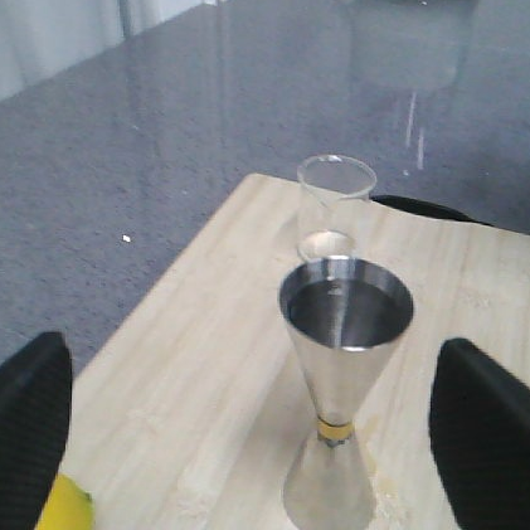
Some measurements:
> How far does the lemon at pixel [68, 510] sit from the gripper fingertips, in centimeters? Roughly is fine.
My estimate: 16 cm.
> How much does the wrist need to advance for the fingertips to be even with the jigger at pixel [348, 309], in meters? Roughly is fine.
The jigger at pixel [348, 309] is 0.10 m ahead.
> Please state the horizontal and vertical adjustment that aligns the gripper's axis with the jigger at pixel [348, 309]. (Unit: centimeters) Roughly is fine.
Shift 3 cm to the right and 4 cm down.
